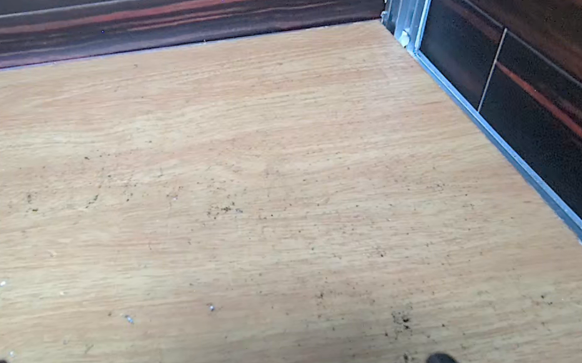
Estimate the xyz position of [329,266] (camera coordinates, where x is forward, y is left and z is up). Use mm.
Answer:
(248, -19, -43)

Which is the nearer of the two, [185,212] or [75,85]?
[185,212]

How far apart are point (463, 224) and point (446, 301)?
5.7 cm

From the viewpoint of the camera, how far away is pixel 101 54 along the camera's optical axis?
0.42 m

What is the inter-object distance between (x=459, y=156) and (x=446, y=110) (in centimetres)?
5.8

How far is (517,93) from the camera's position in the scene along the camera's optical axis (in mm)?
367

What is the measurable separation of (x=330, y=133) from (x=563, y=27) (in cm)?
16.7

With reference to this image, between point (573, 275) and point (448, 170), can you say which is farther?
point (448, 170)

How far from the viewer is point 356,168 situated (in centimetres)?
30.8

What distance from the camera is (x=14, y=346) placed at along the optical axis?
0.637ft

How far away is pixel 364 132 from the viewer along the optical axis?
13.39 inches

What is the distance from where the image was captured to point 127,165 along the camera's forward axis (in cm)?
28.9

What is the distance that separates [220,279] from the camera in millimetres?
234

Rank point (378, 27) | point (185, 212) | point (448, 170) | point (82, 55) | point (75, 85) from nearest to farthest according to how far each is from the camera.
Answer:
point (185, 212) → point (448, 170) → point (75, 85) → point (82, 55) → point (378, 27)

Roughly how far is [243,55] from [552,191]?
26.8 cm

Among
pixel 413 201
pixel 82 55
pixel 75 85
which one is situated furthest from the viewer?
pixel 82 55

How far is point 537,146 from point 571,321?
15.0 centimetres

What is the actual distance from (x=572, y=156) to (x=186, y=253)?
0.879 ft

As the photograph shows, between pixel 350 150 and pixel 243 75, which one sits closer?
pixel 350 150

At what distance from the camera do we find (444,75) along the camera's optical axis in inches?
17.28

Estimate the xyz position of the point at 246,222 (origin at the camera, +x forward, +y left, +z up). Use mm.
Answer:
(264, 29, -23)

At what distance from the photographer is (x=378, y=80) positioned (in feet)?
1.31

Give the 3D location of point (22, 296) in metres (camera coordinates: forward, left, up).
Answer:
(0.213, 0.148, -0.060)
